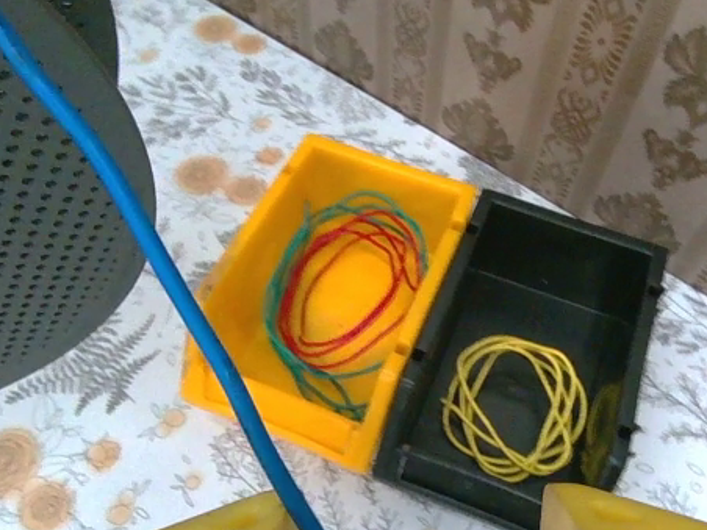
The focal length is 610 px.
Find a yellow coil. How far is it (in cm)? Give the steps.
Pixel: (560, 433)
Edge pixels: (449, 387), (581, 432)
Span in the image = √((581 − 449)² + (432 − 387)²) = 139 px
Real span ≈ 8.5 cm
Depth = focal length × real span ÷ span in the image = 610 × 8.5 ÷ 139 = 37.3 cm
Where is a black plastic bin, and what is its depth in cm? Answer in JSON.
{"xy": [538, 275], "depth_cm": 42.3}
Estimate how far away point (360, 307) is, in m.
0.422
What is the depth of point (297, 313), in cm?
41.5
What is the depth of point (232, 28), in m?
0.575
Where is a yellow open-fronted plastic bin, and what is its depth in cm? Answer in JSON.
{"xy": [327, 171], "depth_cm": 40.8}
